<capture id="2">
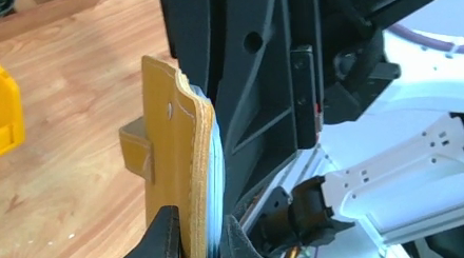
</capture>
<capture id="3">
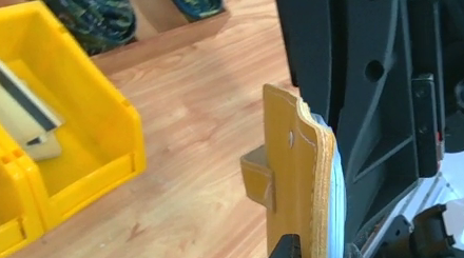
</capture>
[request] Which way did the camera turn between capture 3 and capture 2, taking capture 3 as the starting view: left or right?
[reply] right
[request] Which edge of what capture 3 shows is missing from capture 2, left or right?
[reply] left
